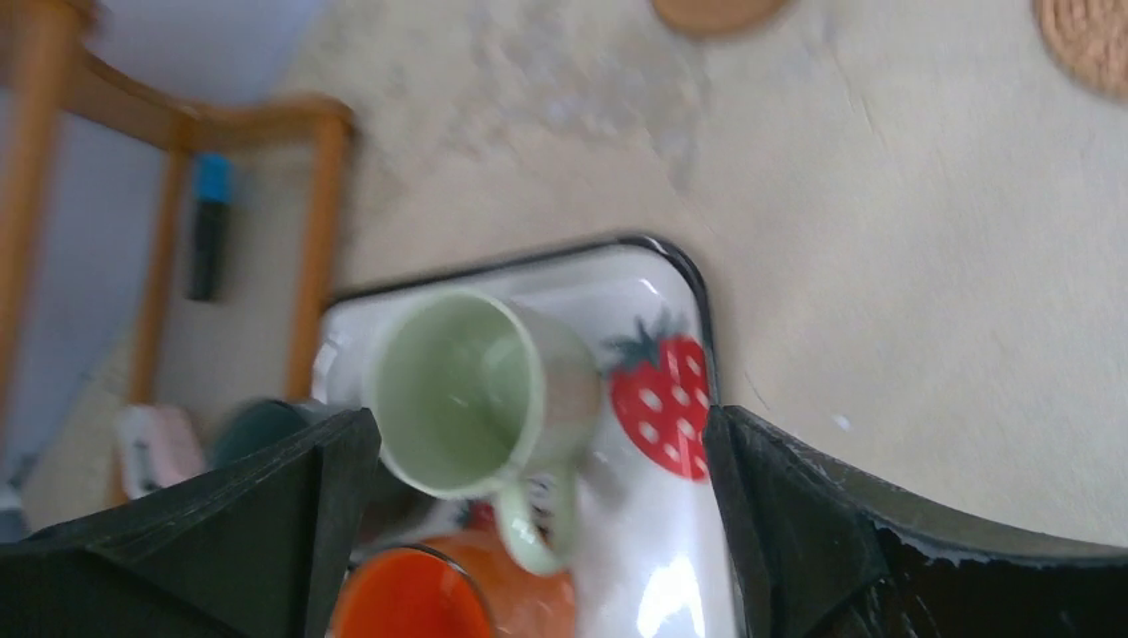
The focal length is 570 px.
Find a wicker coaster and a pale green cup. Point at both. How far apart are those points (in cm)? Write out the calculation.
Wicker coaster: pixel (1075, 47), depth: about 24.6 cm
Pale green cup: pixel (483, 384), depth: about 31.9 cm
Gap across the image: about 30.9 cm
Depth gap = 31.9 - 24.6 = 7.3 cm
Total distance = sqrt(gap across the image^2 + depth gap^2) = sqrt(30.9^2 + 7.3^2) = 31.8 cm
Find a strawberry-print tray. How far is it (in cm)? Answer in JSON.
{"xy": [620, 286], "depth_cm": 30.7}
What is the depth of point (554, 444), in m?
0.249
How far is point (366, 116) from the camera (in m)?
0.404
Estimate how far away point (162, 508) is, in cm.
8.1
